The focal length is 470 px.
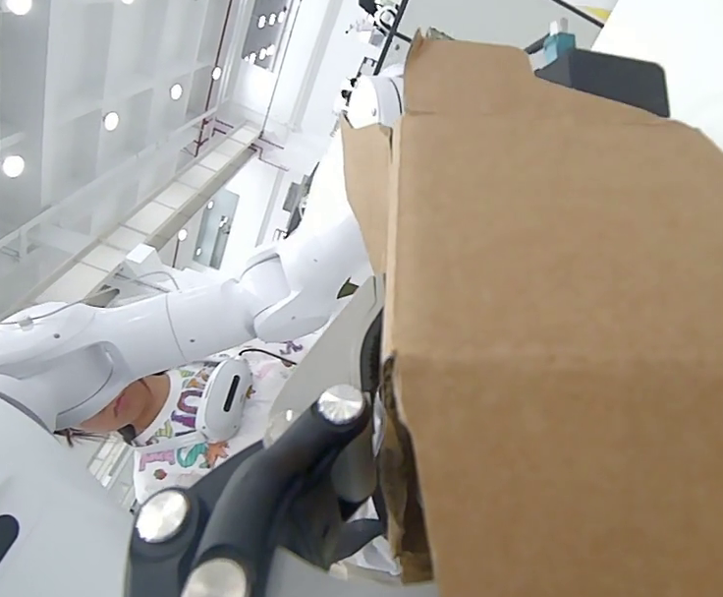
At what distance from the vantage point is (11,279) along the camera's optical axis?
5068mm

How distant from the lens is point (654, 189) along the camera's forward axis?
91 millimetres

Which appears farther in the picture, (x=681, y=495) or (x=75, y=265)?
(x=75, y=265)

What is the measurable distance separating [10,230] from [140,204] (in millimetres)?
1712

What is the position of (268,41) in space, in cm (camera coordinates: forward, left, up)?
(640.9, 131.6, 357.4)

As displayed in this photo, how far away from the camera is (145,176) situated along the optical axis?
6.38 metres

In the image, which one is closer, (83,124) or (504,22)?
(504,22)

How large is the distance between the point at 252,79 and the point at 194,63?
0.79m

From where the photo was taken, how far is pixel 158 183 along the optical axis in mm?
6566

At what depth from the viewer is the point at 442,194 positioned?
9.2 cm

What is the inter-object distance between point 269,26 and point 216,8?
2.476 ft

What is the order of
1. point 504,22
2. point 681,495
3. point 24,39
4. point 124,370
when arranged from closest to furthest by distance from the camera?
point 681,495 < point 124,370 < point 504,22 < point 24,39

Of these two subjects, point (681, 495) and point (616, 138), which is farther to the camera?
point (616, 138)

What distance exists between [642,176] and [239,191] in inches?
258.19

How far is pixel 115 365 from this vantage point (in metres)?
0.59

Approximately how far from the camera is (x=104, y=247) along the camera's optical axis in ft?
19.46

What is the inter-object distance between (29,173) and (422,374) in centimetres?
605.8

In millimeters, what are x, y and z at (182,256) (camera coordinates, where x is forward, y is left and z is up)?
(6346, 2330, 575)

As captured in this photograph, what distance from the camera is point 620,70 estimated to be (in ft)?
0.65

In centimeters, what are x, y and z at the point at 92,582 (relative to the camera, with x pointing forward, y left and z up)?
(41.3, 22.3, -23.4)

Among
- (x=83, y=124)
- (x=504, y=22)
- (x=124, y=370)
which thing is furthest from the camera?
(x=83, y=124)

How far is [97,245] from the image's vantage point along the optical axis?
19.642 ft
